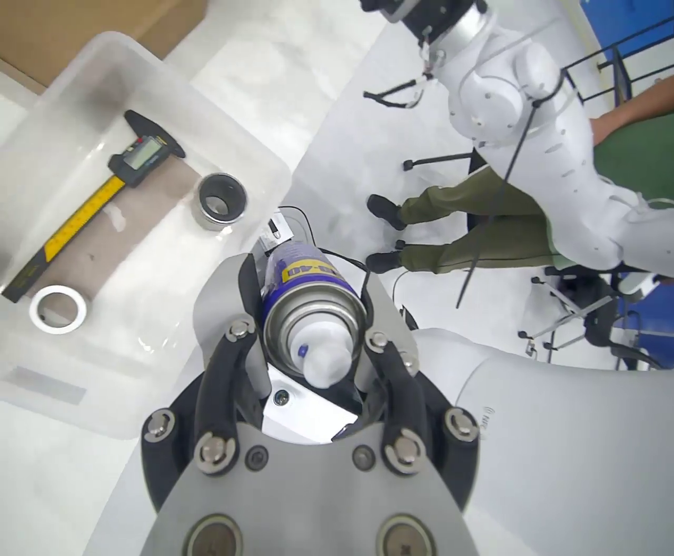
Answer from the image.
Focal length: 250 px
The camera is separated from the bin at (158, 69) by 204 mm.
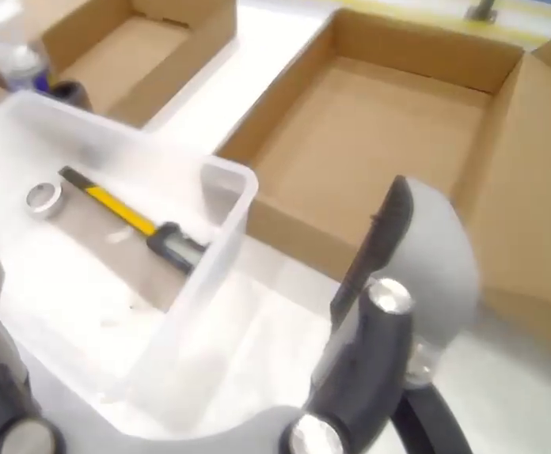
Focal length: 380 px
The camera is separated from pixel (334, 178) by 430 mm.
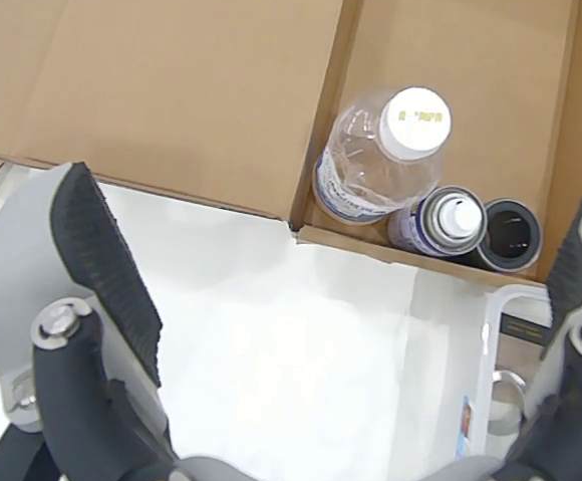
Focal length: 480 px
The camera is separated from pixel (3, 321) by 97 mm.
